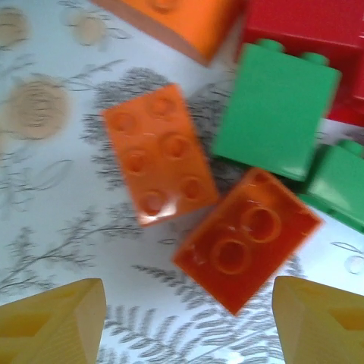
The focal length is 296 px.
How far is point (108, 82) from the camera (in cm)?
13.2
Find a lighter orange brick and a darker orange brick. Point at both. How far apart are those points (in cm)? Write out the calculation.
Lighter orange brick: at (158, 155), depth ~ 11.1 cm
Darker orange brick: at (245, 239), depth ~ 11.0 cm
Gap in the image plane ~ 4.5 cm
Depth gap = 11.1 - 11.0 = 0.1 cm
Straight-line distance = sqrt(gap in the image plane**2 + depth gap**2) = sqrt(4.5**2 + 0.1**2) = 4.5 cm
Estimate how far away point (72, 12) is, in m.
0.13
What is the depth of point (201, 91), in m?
0.13
